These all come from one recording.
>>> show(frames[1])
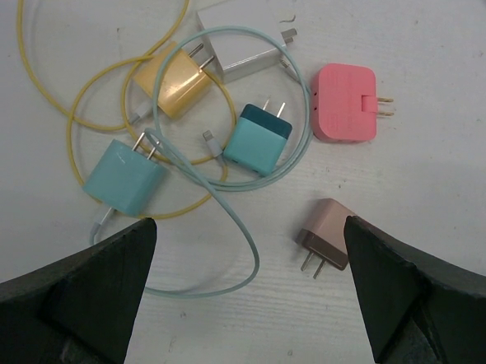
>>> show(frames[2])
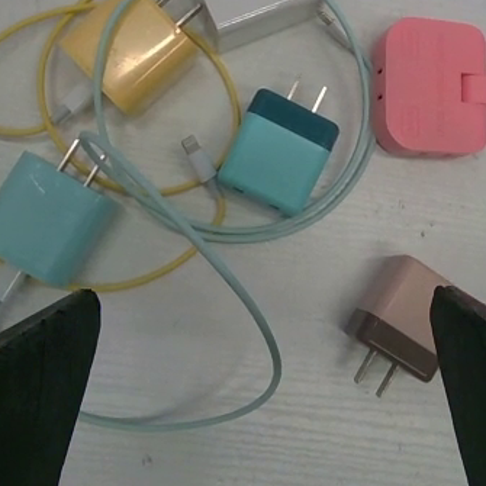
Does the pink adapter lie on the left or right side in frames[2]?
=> Right
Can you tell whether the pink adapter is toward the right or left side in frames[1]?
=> Right
